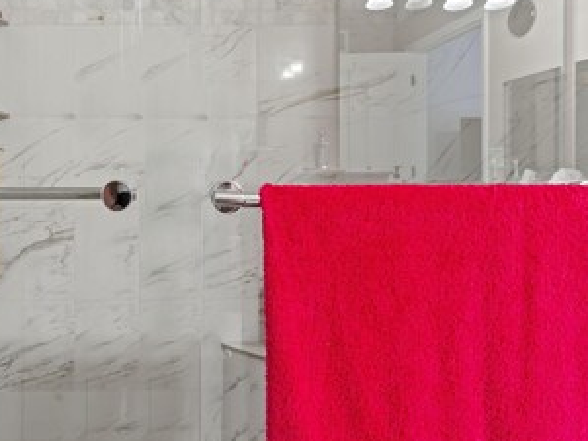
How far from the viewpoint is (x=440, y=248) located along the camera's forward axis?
86 cm

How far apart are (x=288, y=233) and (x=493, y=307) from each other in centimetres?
28

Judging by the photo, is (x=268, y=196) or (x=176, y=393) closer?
(x=268, y=196)

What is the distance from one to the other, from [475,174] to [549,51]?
0.71 ft

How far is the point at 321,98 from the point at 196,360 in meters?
0.45

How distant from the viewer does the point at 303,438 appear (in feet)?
2.67

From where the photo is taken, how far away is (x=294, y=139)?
37.3 inches

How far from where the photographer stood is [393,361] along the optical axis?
848 mm

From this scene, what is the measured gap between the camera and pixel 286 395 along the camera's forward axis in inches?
31.9

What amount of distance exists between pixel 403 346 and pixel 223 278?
0.27m

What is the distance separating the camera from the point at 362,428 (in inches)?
33.3

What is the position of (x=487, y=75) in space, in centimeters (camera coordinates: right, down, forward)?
(28, -22, 98)

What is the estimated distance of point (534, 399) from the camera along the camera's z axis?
892 mm

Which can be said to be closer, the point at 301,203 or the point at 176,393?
the point at 301,203

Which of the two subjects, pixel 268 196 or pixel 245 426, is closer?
pixel 268 196

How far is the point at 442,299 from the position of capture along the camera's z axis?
0.86m

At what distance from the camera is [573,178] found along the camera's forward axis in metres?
1.01

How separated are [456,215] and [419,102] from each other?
20 centimetres

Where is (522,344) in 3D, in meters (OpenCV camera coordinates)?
(0.28, 0.16, 0.89)

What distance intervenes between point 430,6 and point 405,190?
31 centimetres

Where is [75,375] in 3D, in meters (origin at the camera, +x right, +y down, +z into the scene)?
(-0.34, 0.24, 0.94)
